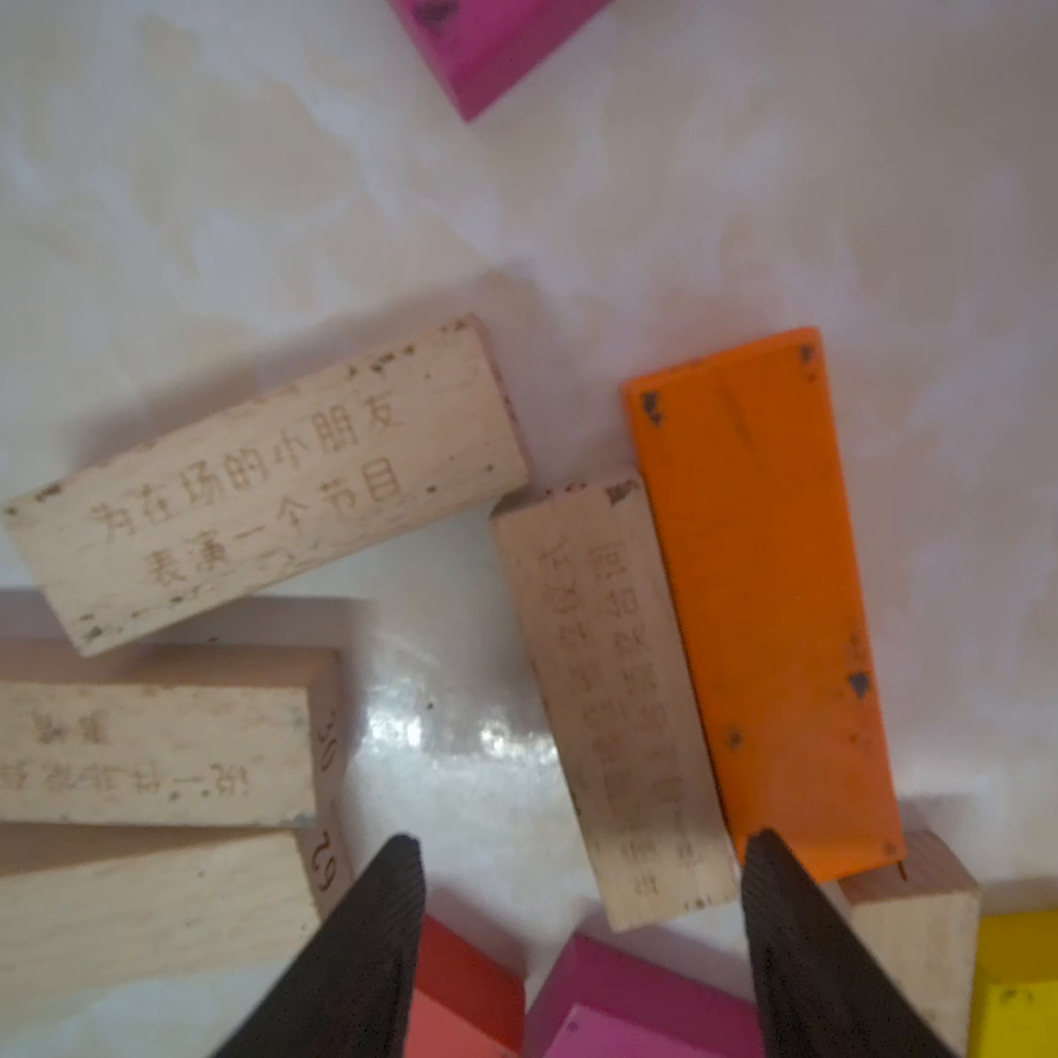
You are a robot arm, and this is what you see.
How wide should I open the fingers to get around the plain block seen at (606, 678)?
2.4 centimeters.
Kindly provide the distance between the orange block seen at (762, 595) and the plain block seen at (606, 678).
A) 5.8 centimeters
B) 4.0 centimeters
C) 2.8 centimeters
C
